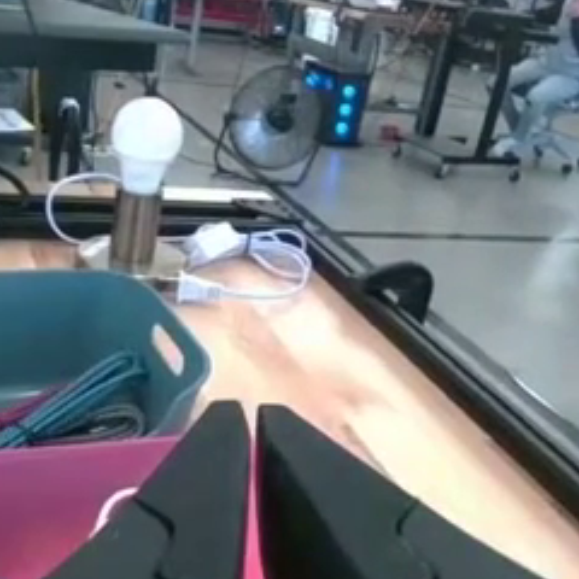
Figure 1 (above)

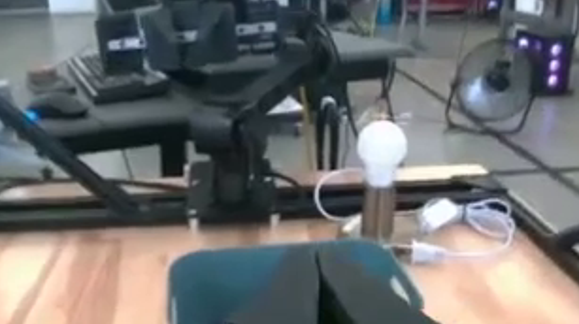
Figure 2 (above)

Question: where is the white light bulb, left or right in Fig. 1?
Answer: left

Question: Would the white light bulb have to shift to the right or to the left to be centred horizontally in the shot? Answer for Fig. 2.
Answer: left

